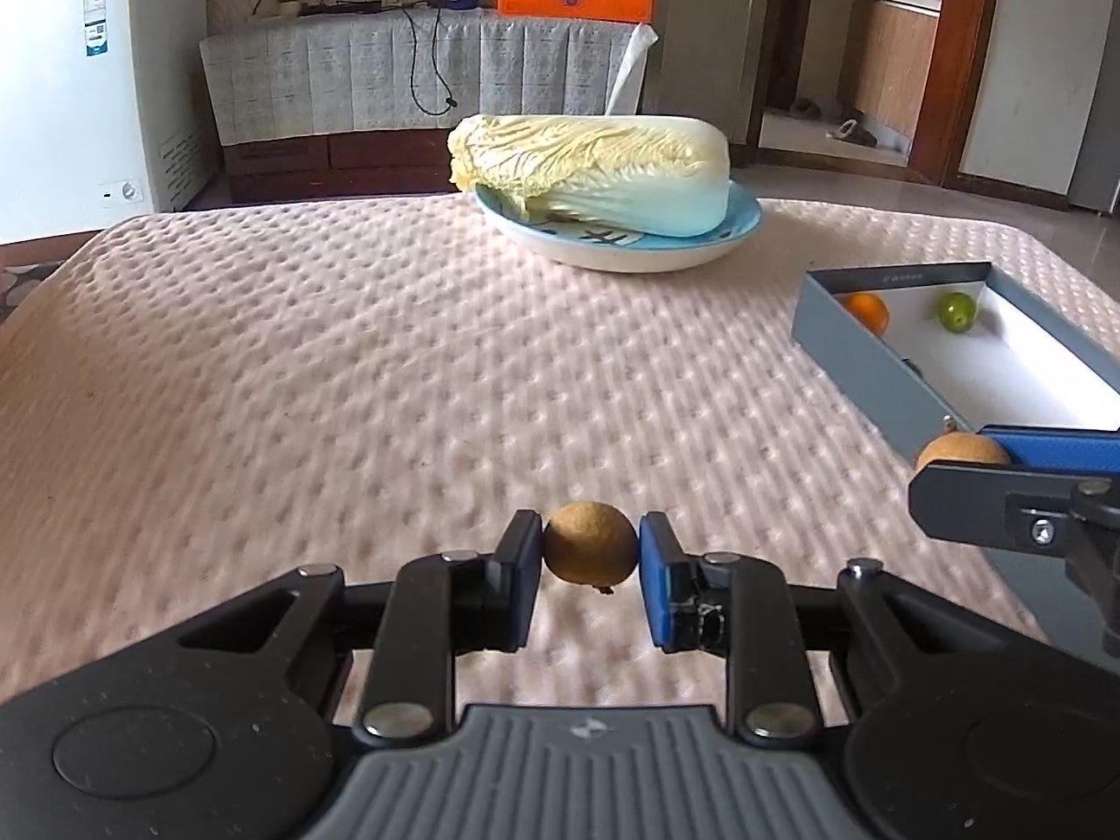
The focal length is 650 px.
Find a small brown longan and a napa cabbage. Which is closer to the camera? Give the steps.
Small brown longan: at (589, 544), depth ≈ 14.1 cm
Napa cabbage: at (594, 176), depth ≈ 40.8 cm
Comparison: 14.1 < 40.8
Answer: small brown longan
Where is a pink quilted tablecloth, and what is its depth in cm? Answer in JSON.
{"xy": [334, 371], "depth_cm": 30.2}
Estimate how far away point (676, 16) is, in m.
1.849
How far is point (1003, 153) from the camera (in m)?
2.301
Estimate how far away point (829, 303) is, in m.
0.321
